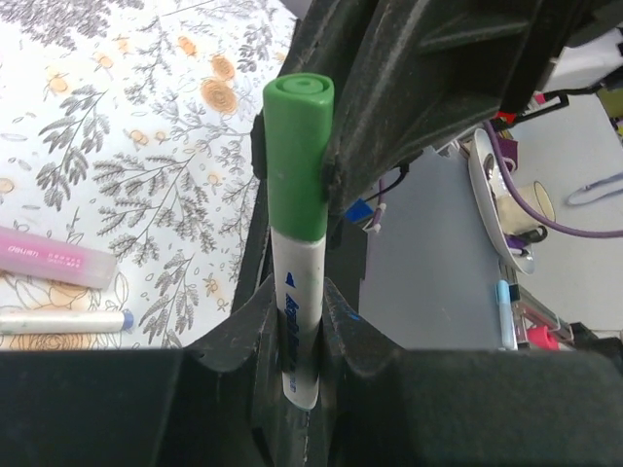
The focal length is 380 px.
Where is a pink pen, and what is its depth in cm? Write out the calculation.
Location: (31, 255)
Edge pixels: (50, 278), (59, 241)
Size in the image = √((59 - 50)² + (278 - 241)²) = 38 px
Actual size ≈ 2.2 cm
Distance from the camera = focal length · actual size / size in the image = 380 · 2.2 / 38 = 22.0 cm
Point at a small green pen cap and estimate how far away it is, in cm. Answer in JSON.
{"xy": [297, 99], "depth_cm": 6.2}
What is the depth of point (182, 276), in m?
0.28
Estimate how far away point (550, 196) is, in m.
2.30
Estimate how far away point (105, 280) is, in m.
0.24
